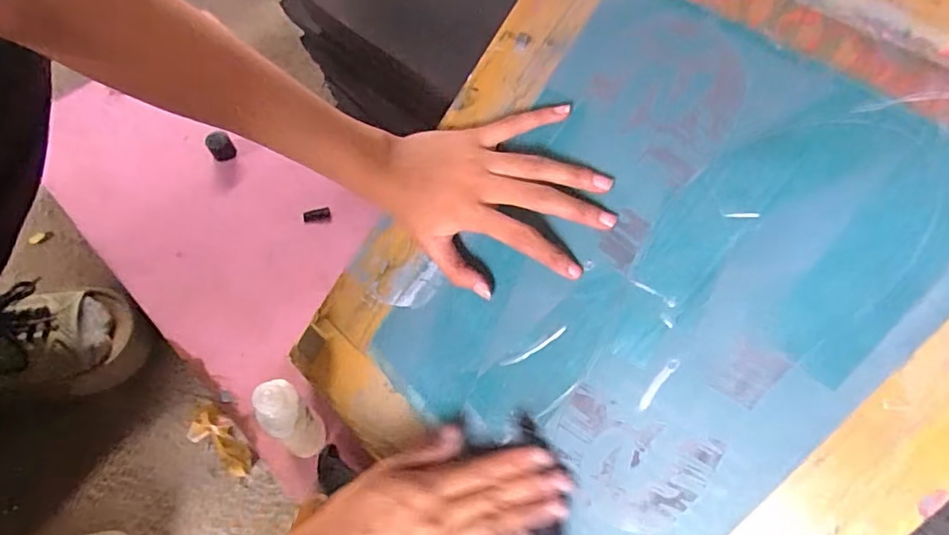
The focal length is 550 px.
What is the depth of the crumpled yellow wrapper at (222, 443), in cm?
48.5
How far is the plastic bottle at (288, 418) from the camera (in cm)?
40.3
